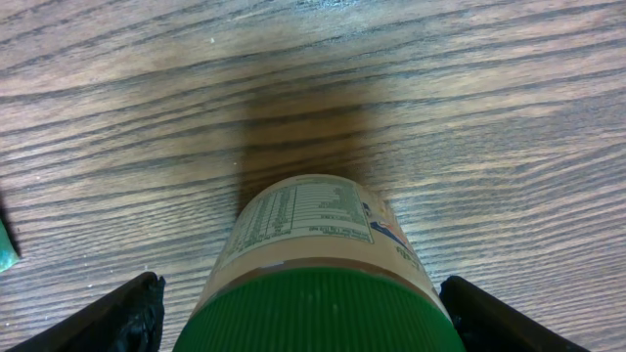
Prompt: which direction should the robot hand go, and how much, to face the pale nutrition label near <314, 208> straight on
[m]
Response: 0.001 meters to the right and 0.026 meters up.

Prompt: Sideways adjustment for the green ribbed lid near <325, 309>, in m?
Response: 0.003 meters to the right.

Prompt: How far off are the gripper fingertips from the green-lidded jar near <318, 286>, in m?
Response: 0.038 meters.

